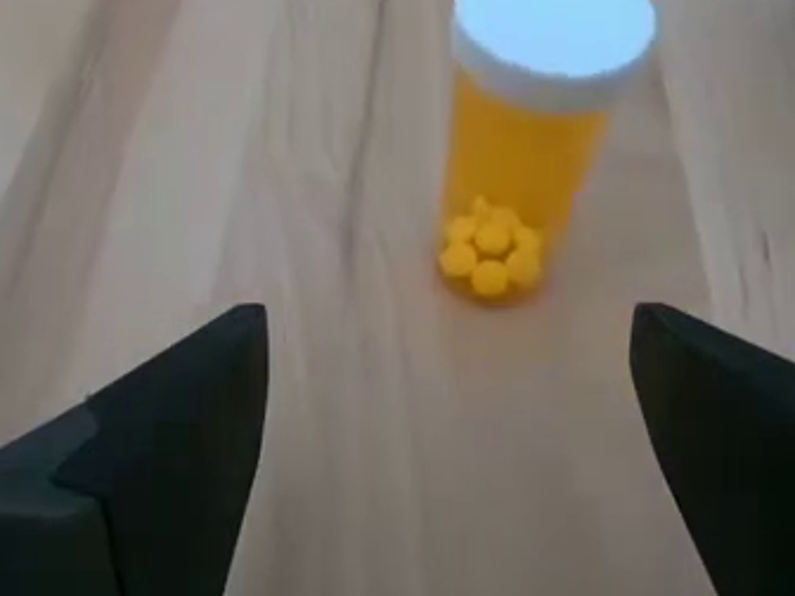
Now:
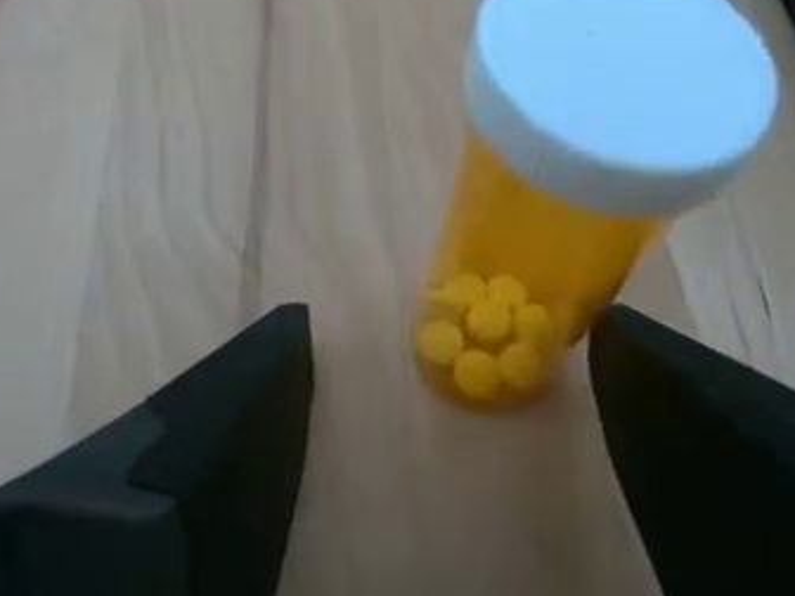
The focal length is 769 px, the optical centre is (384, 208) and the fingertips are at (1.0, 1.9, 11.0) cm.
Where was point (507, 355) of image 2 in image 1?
[511, 261]
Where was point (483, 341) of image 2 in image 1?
[492, 253]
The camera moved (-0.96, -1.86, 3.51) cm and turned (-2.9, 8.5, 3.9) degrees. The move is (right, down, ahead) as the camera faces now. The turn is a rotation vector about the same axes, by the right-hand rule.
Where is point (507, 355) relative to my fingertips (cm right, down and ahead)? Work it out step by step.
Same point in image 1: (511, 261)
Lens distortion: small
With the camera's turn undone = (511, 261) rotated by (2.9, -8.5, -3.9) degrees = (398, 217)
Parallax in y = 217 - 355 = -138 px
Pixels from centre = 217 - 208 = 9 px
Depth = (focal length * move down - pixels from centre * move ahead) / parallax = (769 * (-1.86) - 9 * 3.51) / (-138) = (-1430.34 - 31.59) / (-138) = -1461.93 / (-138) = 10.6 cm
Right of the camera = (x - centre x) * depth / focal length = (507 - 384) * 10.6 / 769 = 1.7 cm
Down from the camera = (y - centre y) * depth / focal length = (355 - 208) * 10.6 / 769 = 2.0 cm
From the fingertips = (right, down, depth) - fingertips = (1.7, 2.0, 10.6) - (1.0, 1.9, 11.0) = (0.7, 0.1, -0.4) cm
Between the fingers? yes
